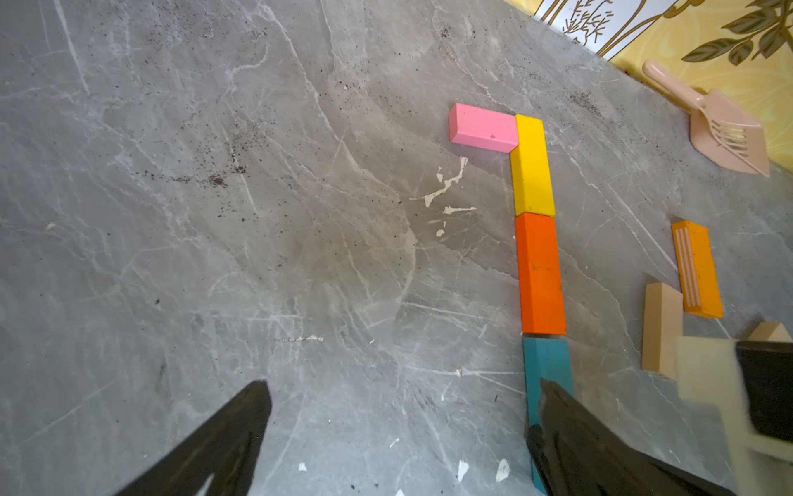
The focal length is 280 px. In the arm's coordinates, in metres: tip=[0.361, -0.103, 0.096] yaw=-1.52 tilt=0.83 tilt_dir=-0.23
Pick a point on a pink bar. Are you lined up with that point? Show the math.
Pink bar: at (480, 128)
Spot straight below the gripper: (359, 370)
Error right in the image ≈ 0.094 m
Error up in the image ≈ 0.177 m
Image right, in the arm's axes = (cos(yaw), sin(yaw)) = (cos(-1.52), sin(-1.52)) = (0.051, -0.999)
Image up, in the arm's axes = (-sin(yaw), cos(yaw)) = (0.999, 0.051)
Move = error right × image right + error up × image up = 0.094 × (0.051, -0.999) + 0.177 × (0.999, 0.051) = (0.182, -0.085) m
Target = tip + move = (0.361, -0.103) + (0.182, -0.085) = (0.543, -0.188) m
Length of the move = √(0.182² + (-0.085)²) = 0.201 m
Lined up (within 0.02 m)? 0.201 ≥ 0.02, so no
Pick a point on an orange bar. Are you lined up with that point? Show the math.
Orange bar: at (543, 319)
Spot straight below the gripper: (359, 370)
Error right in the image ≈ 0.135 m
Error up in the image ≈ 0.030 m
Image right, in the arm's axes = (cos(yaw), sin(yaw)) = (cos(-1.52), sin(-1.52)) = (0.051, -0.999)
Image up, in the arm's axes = (-sin(yaw), cos(yaw)) = (0.999, 0.051)
Move = error right × image right + error up × image up = 0.135 × (0.051, -0.999) + 0.030 × (0.999, 0.051) = (0.037, -0.133) m
Target = tip + move = (0.361, -0.103) + (0.037, -0.133) = (0.398, -0.236) m
Length of the move = √(0.037² + (-0.133)²) = 0.138 m
Lined up (within 0.02 m)? 0.138 ≥ 0.02, so no
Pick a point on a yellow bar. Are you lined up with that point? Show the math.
Yellow bar: at (533, 188)
Spot straight below the gripper: (359, 370)
Error right in the image ≈ 0.141 m
Error up in the image ≈ 0.131 m
Image right, in the arm's axes = (cos(yaw), sin(yaw)) = (cos(-1.52), sin(-1.52)) = (0.051, -0.999)
Image up, in the arm's axes = (-sin(yaw), cos(yaw)) = (0.999, 0.051)
Move = error right × image right + error up × image up = 0.141 × (0.051, -0.999) + 0.131 × (0.999, 0.051) = (0.138, -0.134) m
Target = tip + move = (0.361, -0.103) + (0.138, -0.134) = (0.499, -0.237) m
Length of the move = √(0.138² + (-0.134)²) = 0.192 m
Lined up (within 0.02 m)? 0.192 ≥ 0.02, so no
